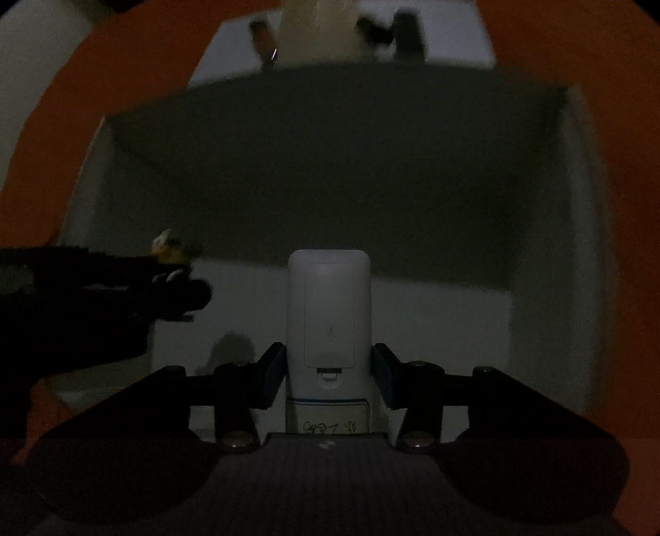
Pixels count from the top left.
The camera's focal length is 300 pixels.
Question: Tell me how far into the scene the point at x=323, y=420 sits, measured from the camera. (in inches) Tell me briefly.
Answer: Maybe 4.5 inches.

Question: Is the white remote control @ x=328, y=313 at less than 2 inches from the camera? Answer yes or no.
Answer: No

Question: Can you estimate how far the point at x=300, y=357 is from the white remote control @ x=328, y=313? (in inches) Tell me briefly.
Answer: roughly 0.8 inches

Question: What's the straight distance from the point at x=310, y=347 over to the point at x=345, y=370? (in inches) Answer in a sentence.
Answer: That's roughly 0.7 inches.

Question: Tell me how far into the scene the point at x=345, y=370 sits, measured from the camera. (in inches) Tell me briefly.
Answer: Looks like 4.7 inches.

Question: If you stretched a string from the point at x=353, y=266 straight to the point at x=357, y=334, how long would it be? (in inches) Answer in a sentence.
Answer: I get 1.1 inches.

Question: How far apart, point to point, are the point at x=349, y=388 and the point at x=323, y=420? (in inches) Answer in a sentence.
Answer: My estimate is 0.7 inches.

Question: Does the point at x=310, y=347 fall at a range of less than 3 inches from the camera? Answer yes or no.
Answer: No

